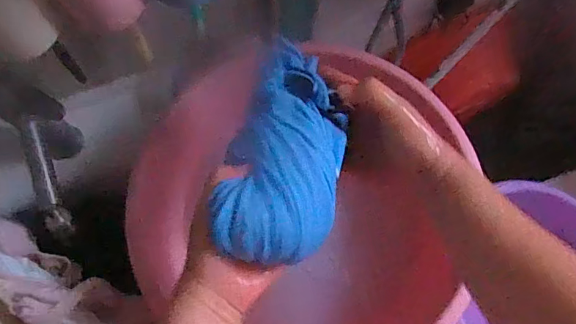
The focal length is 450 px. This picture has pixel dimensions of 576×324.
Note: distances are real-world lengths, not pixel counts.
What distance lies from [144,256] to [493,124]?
1012 mm

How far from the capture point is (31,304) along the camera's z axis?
0.394 meters

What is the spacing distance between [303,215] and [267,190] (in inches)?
1.29

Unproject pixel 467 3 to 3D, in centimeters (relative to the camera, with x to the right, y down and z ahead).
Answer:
(30.5, -26.9, 77.3)

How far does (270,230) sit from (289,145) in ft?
0.226

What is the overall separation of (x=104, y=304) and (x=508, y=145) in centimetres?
104.1

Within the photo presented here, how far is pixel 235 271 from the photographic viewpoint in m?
0.349

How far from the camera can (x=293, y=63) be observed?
40.2cm

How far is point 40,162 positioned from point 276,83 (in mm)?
287

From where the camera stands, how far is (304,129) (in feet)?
1.185

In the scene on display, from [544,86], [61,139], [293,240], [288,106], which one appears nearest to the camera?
[293,240]

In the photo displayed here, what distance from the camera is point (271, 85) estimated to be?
1.213 ft

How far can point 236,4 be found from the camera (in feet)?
1.840

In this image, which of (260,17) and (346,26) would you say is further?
(346,26)

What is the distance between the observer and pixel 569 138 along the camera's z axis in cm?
101.9

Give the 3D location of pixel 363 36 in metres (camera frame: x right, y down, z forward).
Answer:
(0.113, -0.187, 0.676)

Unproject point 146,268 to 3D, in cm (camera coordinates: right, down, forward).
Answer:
(-14.2, 10.7, 45.3)

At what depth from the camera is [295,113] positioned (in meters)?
0.366

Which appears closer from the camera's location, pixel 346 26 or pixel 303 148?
pixel 303 148

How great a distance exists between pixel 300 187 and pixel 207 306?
0.111 meters

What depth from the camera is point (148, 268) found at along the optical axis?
45.4 centimetres

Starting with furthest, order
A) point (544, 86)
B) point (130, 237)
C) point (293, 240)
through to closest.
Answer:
point (544, 86), point (130, 237), point (293, 240)

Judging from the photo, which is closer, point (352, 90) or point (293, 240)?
point (293, 240)
